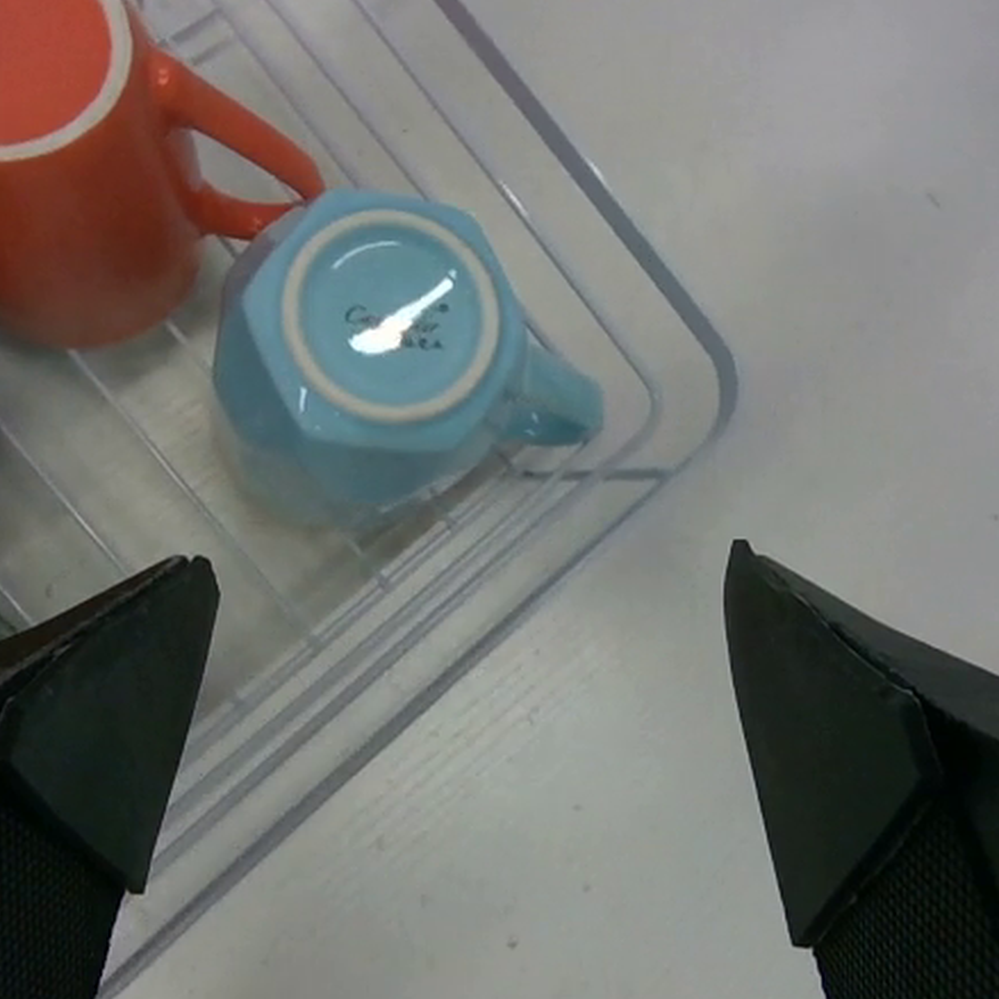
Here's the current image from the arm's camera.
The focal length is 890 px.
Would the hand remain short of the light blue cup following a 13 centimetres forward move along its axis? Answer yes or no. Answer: no
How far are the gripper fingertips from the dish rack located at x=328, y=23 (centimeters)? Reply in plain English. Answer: About 27.9 centimetres from the dish rack.
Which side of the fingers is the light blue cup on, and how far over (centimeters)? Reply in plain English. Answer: Something like 1.8 centimetres left.
